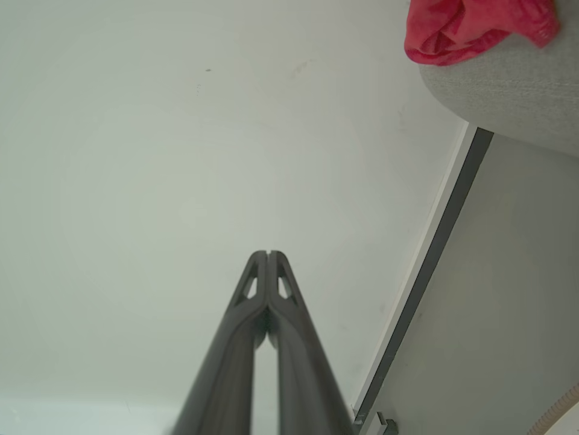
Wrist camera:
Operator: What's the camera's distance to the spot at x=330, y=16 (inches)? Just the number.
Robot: 20.6
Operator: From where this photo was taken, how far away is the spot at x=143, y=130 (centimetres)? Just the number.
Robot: 56.5
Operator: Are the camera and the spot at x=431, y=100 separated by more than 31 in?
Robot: No.
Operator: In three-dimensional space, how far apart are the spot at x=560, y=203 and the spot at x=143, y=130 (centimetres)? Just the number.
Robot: 74.8
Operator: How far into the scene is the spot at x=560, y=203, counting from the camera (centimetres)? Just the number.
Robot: 49.9
